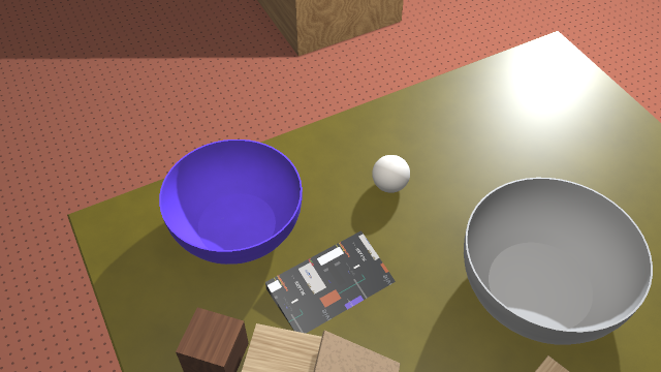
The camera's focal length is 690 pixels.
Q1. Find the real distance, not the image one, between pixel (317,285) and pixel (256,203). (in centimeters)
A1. 12.0

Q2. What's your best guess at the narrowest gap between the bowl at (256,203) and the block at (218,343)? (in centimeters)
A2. 5.1

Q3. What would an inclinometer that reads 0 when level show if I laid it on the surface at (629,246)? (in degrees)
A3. 79

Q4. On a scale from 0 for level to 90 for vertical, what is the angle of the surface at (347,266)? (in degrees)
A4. 12

